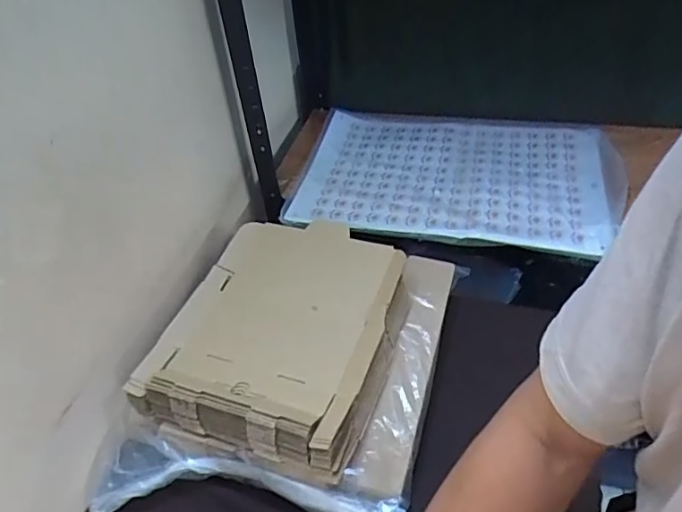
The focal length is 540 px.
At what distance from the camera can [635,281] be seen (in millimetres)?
295

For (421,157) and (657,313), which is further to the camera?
(421,157)

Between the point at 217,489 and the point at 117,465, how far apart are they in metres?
0.12

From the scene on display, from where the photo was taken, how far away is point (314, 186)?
894 mm

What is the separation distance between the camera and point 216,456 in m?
0.60

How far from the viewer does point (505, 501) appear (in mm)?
366

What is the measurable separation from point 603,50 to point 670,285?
747 mm

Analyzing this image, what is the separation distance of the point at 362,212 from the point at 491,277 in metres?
0.42

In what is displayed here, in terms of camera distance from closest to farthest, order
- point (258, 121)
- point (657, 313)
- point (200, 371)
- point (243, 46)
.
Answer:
point (657, 313)
point (200, 371)
point (243, 46)
point (258, 121)

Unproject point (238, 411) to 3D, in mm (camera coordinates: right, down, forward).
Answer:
(-107, 162, 563)

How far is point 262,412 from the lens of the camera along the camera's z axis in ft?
1.82

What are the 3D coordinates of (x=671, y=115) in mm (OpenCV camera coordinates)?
(550, -234, 895)

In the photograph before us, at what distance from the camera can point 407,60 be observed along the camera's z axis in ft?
3.96

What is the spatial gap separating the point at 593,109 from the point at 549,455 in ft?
2.52

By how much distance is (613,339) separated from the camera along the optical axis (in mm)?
306

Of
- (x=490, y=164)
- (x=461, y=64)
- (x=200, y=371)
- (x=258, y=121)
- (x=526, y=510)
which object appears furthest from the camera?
(x=461, y=64)

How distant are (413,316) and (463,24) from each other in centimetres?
72.0

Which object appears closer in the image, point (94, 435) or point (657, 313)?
point (657, 313)

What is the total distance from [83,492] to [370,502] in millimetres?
330

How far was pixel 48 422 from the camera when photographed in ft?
1.85

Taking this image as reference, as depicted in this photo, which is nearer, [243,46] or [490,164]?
[243,46]

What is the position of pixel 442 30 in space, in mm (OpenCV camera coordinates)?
(213, -471, 1127)

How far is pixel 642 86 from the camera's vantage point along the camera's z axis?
87.6 centimetres
